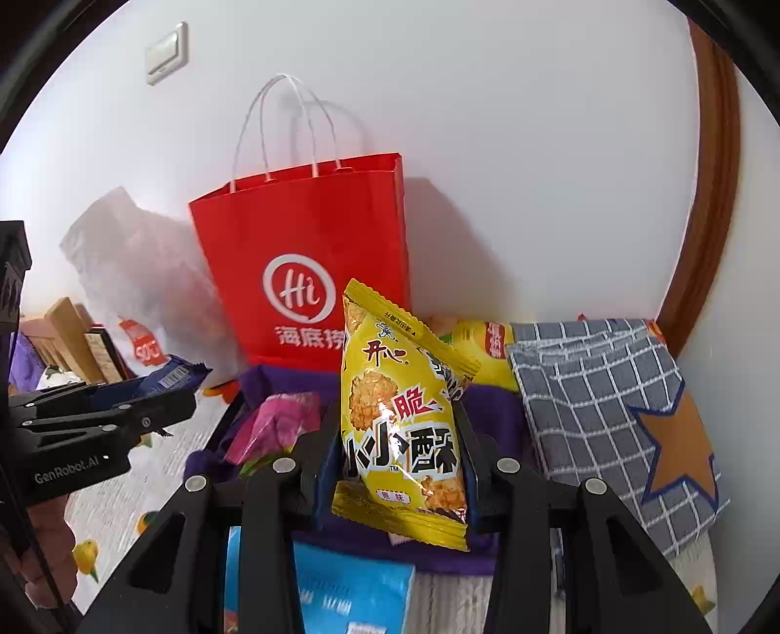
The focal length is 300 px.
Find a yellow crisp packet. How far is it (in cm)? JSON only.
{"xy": [402, 379], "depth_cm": 9.2}
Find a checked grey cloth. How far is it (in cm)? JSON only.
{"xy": [580, 375], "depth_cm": 33.2}
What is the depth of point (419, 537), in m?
0.076
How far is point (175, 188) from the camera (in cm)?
33.1
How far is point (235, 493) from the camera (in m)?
0.067
